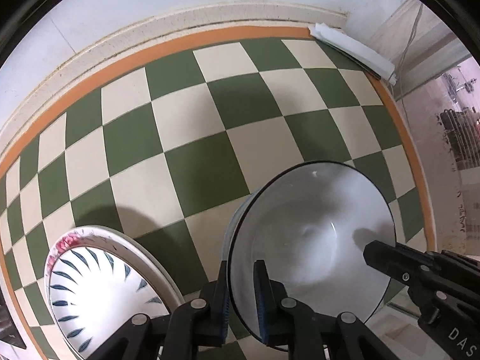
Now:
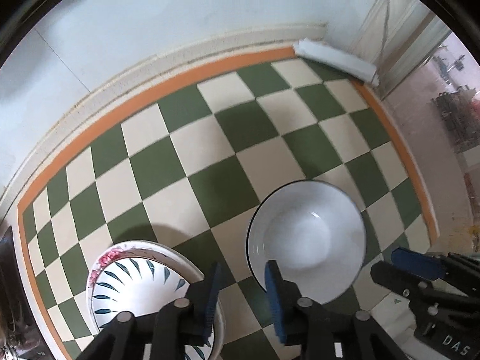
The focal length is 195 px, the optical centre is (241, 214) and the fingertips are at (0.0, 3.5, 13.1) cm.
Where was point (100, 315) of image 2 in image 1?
[58, 307]
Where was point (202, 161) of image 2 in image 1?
[185, 136]
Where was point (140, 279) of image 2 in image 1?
[99, 271]
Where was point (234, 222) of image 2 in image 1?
[214, 213]
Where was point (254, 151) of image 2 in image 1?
[248, 130]
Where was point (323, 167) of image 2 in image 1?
[329, 159]
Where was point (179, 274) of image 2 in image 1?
[138, 272]
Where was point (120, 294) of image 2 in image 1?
[79, 286]
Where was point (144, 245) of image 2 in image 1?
[102, 233]
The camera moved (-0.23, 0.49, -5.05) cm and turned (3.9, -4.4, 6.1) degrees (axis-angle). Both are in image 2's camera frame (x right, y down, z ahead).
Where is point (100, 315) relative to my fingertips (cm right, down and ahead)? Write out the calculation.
Match in image 1: (58, 307)
Lens distortion: too large to triangulate
Depth by eye ≈ 19.9 cm
Right of the camera ≈ -20.7 cm
Down from the camera ≈ 14.8 cm
Offset = (right, down, depth) - fingertips = (-20.7, 14.8, 19.9) - (0.0, 3.5, 13.1) = (-20.7, 11.3, 6.8) cm
Between the fingers? no
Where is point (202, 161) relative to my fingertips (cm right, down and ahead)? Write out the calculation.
Match in image 1: (185, 136)
Lens distortion: small
With the camera's turn undone = (185, 136) rotated by (-3.9, 4.4, -6.1) degrees = (195, 158)
Disparity in x = 195 - 202 = -7 px, too small to triangulate
Depth by eye ≈ 26.6 cm
Right of the camera ≈ -5.6 cm
Down from the camera ≈ -7.5 cm
Offset = (right, down, depth) - fingertips = (-5.6, -7.5, 26.6) - (0.0, 3.5, 13.1) = (-5.6, -11.0, 13.5) cm
Between the fingers? no
